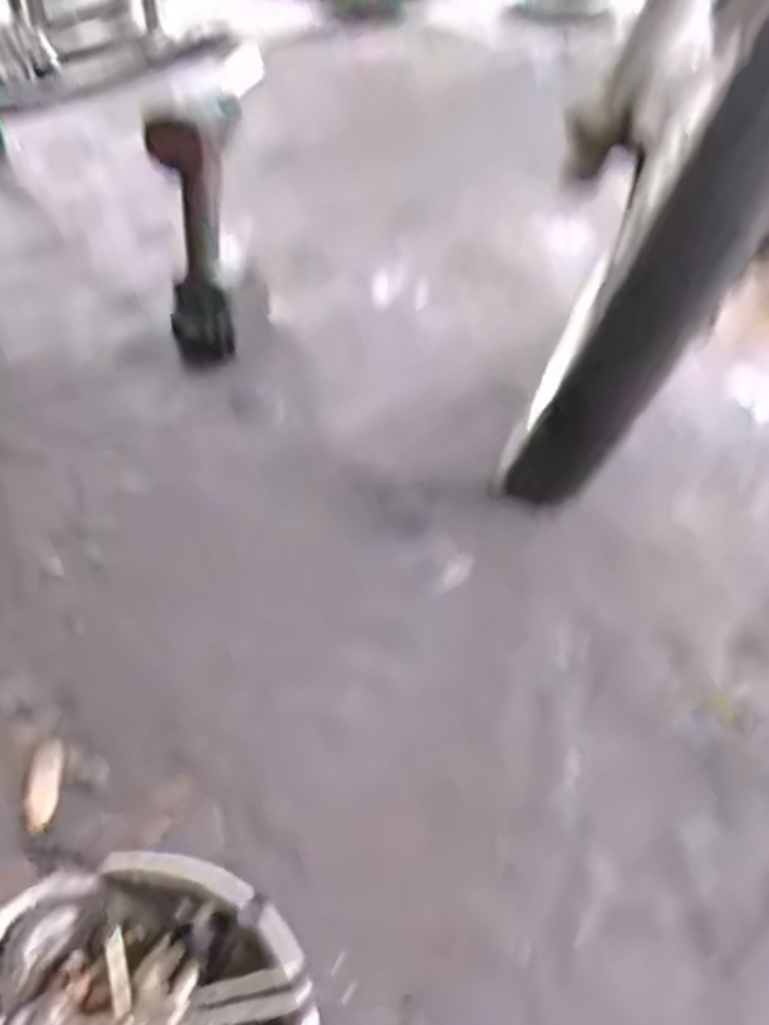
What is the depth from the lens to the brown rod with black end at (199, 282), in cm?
101.5
